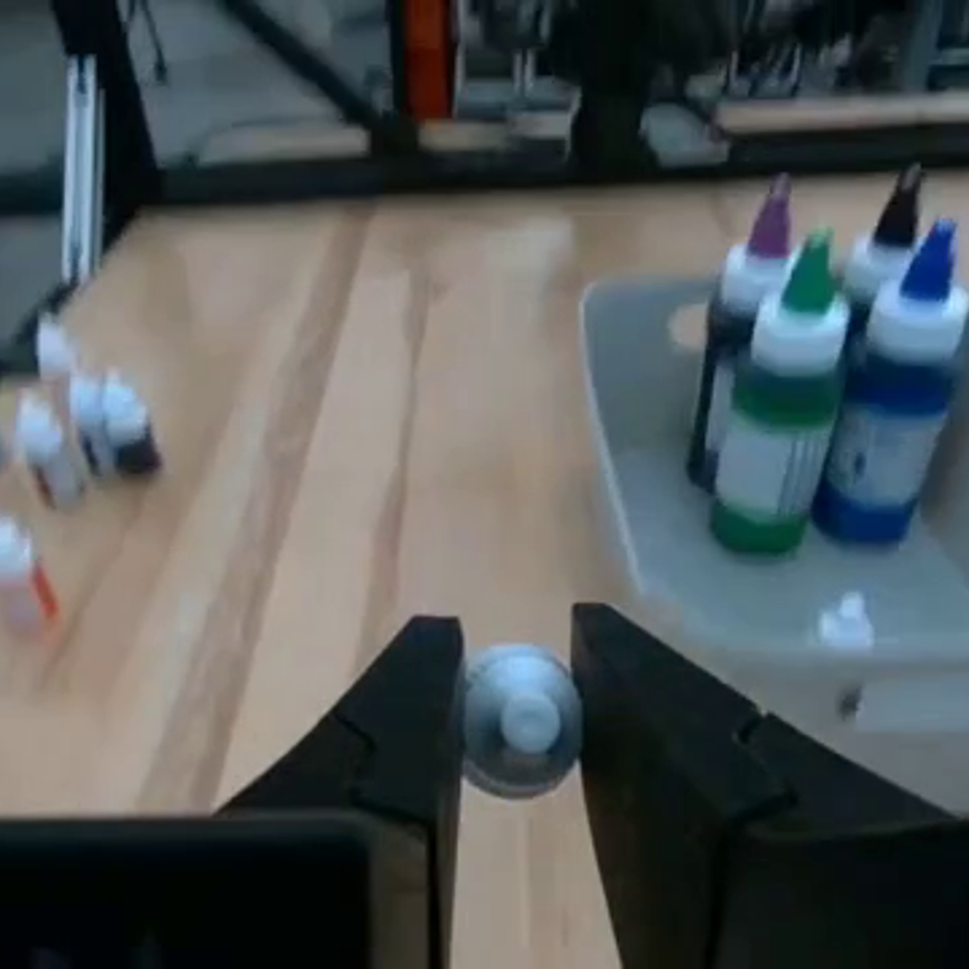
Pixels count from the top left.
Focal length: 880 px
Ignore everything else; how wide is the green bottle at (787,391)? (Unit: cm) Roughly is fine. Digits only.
3
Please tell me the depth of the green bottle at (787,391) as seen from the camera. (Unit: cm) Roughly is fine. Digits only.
28
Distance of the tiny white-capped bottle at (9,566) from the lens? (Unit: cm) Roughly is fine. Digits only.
31
